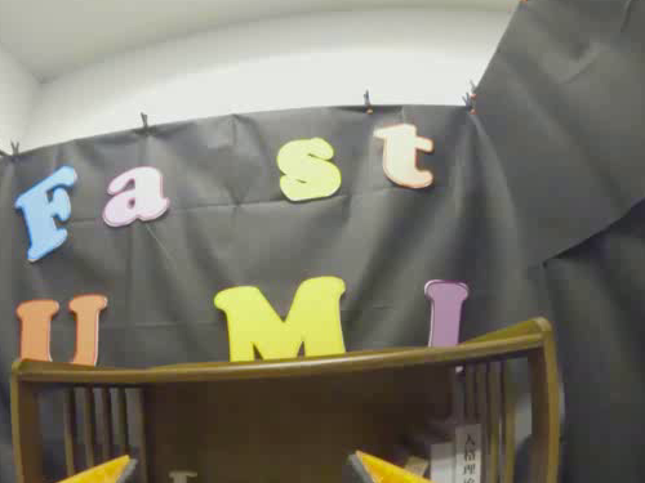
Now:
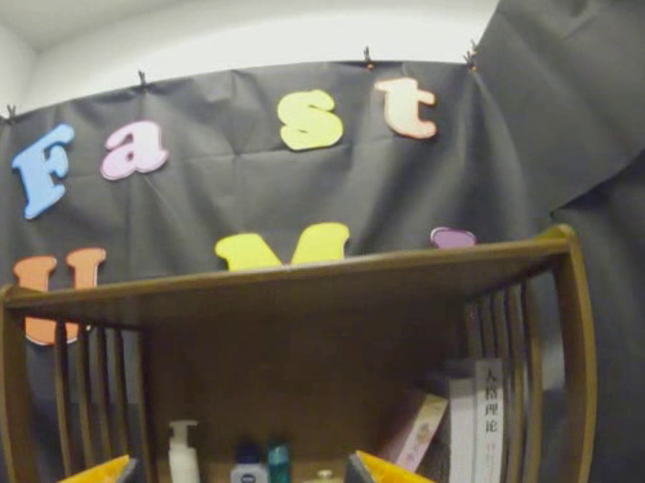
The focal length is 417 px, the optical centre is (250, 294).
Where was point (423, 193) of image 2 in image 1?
[419, 245]
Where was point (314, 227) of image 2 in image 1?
[310, 280]
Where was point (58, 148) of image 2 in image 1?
[61, 191]
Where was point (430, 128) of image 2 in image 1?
[427, 177]
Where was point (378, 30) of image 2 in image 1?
[379, 69]
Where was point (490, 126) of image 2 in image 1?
[487, 174]
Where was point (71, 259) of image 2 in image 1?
[73, 304]
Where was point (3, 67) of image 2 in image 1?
[6, 100]
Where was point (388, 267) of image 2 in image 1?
[372, 362]
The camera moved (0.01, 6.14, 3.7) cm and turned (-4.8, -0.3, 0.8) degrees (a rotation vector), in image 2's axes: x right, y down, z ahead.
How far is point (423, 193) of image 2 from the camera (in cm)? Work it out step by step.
In image 1: (419, 245)
Lens distortion: too large to triangulate
Depth ≈ 106.8 cm
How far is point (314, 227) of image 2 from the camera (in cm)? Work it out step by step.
In image 1: (310, 280)
Lens distortion: too large to triangulate
Depth ≈ 108.1 cm
